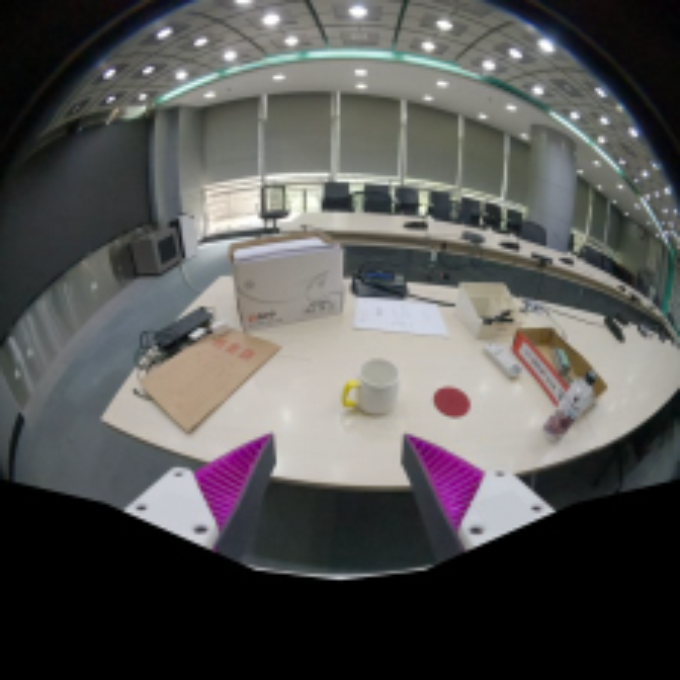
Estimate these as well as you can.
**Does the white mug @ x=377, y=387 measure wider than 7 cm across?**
Yes.

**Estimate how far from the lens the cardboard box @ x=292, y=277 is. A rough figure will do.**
71 cm.

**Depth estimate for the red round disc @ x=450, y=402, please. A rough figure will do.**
55 cm.

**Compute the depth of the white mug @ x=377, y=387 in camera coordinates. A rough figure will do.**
48 cm.

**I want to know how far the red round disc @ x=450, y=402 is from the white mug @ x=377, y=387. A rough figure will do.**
20 cm.

